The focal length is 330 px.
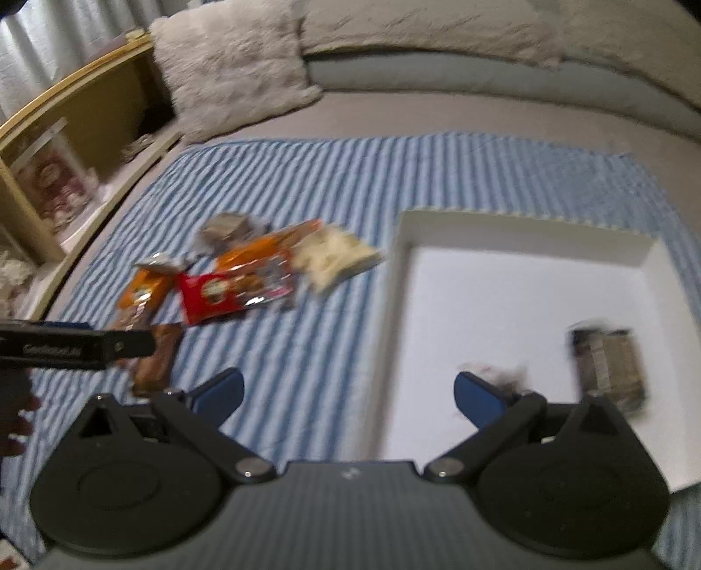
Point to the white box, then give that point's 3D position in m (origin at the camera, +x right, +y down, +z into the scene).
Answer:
[504,228], at (0.171, -0.080, 0.331)

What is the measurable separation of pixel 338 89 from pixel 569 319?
0.83 metres

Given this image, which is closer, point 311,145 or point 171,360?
point 171,360

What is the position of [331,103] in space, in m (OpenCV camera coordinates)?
(-0.053, -0.506, 0.733)

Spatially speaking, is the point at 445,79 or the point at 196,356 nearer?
the point at 196,356

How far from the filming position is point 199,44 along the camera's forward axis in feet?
1.70

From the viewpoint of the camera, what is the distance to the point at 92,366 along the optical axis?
15.5 cm

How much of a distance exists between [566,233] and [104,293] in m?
0.62

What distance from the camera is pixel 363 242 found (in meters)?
0.38

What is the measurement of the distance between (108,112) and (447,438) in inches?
43.14

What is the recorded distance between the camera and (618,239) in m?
0.29

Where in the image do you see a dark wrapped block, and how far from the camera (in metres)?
(609,364), 0.208 metres

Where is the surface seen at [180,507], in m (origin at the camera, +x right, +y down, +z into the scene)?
(-0.029, 0.035, 0.042)

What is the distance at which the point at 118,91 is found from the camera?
2.121ft

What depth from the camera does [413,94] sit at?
0.72 m

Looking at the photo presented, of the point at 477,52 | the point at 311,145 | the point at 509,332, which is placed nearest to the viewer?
the point at 509,332

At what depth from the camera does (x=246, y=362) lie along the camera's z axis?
31.0 centimetres

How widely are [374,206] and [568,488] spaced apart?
1.383ft

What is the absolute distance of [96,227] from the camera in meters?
0.50

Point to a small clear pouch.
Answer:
[499, 377]
